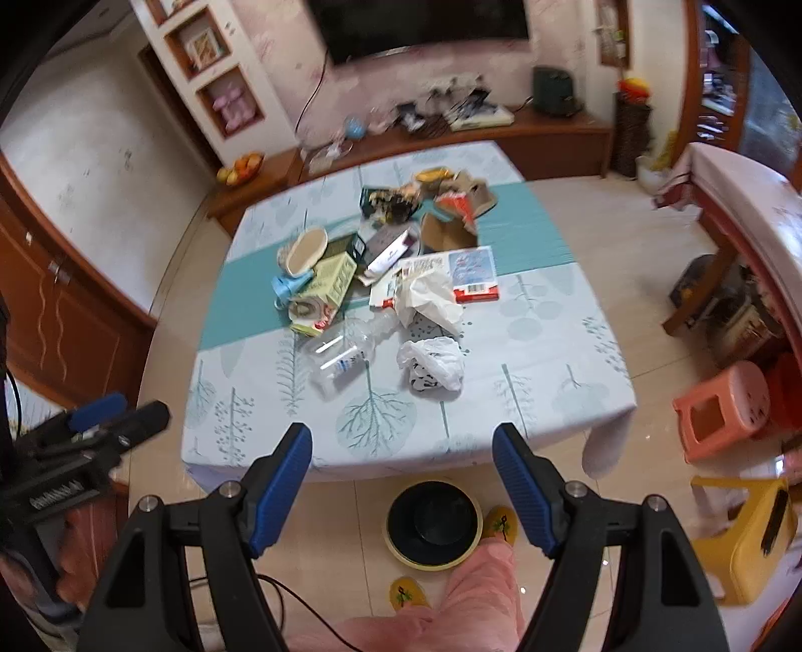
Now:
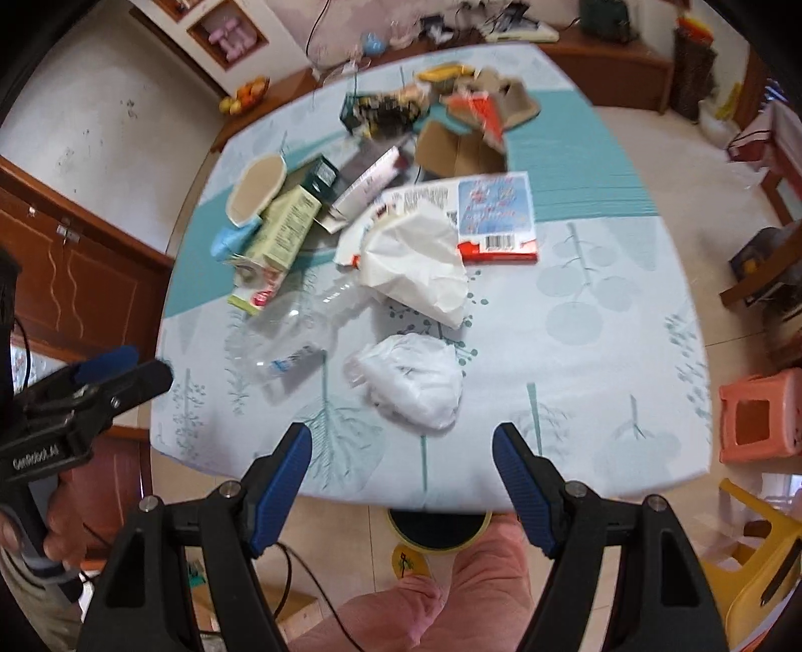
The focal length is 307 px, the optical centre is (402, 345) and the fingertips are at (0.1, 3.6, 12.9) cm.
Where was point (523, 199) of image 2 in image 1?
[488, 263]
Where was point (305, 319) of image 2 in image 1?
[358, 336]
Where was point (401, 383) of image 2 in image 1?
[433, 359]
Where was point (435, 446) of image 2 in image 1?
[450, 407]
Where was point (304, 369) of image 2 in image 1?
[352, 374]
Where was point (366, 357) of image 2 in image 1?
[413, 345]
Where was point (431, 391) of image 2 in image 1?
[449, 364]
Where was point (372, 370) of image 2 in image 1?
[416, 352]
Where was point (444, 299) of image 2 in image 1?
[451, 316]
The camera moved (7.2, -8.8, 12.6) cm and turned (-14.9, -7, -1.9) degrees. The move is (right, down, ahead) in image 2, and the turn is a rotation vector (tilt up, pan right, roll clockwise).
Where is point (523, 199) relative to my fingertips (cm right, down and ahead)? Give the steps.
In image 1: (488, 263)
Lens distortion: too large to triangulate
Depth by eye ≈ 21.9 cm
Right of the camera ≈ 10.0 cm
Down from the camera ≈ -12.0 cm
Offset = (right, down, depth) − fingertips = (10.0, -12.0, 21.9) − (0.1, 3.6, 12.9) = (9.9, -15.6, 9.0) cm
Between the fingers? no
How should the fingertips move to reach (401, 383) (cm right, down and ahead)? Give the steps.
In image 1: (433, 359)
Lens distortion: small
Without the rotation = (433, 359) rotated by (14.9, 7, 1.9) degrees = (474, 279)
Parallax in y = 279 − 383 = -104 px
Pixels from centre = 279 − 345 = -66 px
Depth = (focal length × move down − pixels from centre × move ahead) / parallax = (307 × (-8.8) − (-66) × 12.6) / (-104) = (-2701.6 − (-831.6)) / (-104) = -1870 / (-104) = 18.0 cm
Right of the camera = (x − centre x) × depth / focal length = (401 − 402) × 18.0 / 307 = -0.1 cm
Down from the camera = (y − centre y) × depth / focal length = (383 − 345) × 18.0 / 307 = 2.2 cm
Offset = (right, down, depth) − fingertips = (-0.1, 2.2, 18.0) − (0.1, 3.6, 12.9) = (-0.2, -1.4, 5.1) cm
Between the fingers? no
